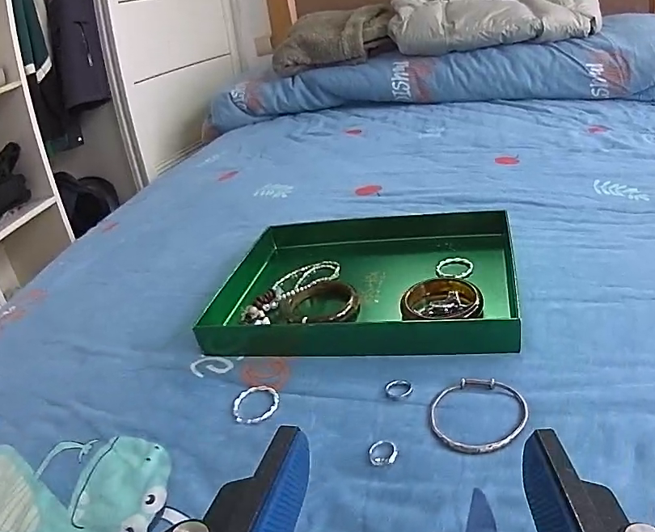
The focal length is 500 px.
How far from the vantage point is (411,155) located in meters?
0.92

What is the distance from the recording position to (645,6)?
1.31 meters

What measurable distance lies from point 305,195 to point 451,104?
69.0 centimetres

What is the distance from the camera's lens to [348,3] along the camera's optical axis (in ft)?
5.68

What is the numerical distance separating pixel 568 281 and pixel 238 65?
1.96 metres

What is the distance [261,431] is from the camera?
1.224ft

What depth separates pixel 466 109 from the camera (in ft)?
3.98

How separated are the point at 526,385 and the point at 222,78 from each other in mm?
1958

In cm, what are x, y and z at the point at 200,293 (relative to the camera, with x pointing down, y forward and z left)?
(3.1, 59.3, 15.5)

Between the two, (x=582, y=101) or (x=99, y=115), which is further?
(x=99, y=115)

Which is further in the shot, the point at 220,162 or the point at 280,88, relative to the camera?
the point at 280,88

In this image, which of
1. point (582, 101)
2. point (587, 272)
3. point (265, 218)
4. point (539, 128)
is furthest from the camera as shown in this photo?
point (582, 101)

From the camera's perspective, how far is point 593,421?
0.30 meters

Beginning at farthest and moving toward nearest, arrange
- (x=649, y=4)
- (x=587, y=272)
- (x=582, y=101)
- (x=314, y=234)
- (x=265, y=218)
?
1. (x=649, y=4)
2. (x=582, y=101)
3. (x=265, y=218)
4. (x=314, y=234)
5. (x=587, y=272)

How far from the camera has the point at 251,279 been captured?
582mm

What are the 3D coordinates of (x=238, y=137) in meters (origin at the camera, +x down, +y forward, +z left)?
(-0.370, 1.392, 0.264)

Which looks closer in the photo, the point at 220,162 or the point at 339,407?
the point at 339,407

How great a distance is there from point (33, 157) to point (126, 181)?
0.41 meters

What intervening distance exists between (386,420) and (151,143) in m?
1.55

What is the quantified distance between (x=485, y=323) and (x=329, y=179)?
1.753 ft

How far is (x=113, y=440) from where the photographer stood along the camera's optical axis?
1.313ft

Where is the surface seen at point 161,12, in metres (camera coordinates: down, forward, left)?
(-0.930, 1.603, 0.644)

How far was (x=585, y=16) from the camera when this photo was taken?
1.15 metres
